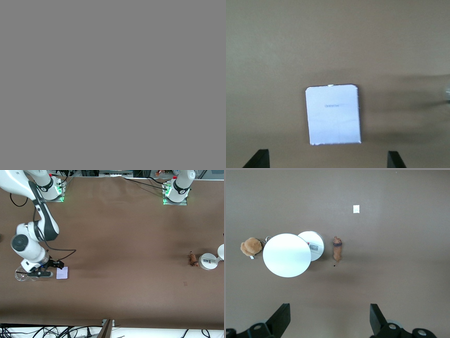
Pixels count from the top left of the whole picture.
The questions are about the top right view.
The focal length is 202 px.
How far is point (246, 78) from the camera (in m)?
0.305
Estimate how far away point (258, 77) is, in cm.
30.4
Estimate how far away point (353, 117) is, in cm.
29.6
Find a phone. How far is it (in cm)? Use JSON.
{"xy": [333, 114], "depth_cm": 29.7}
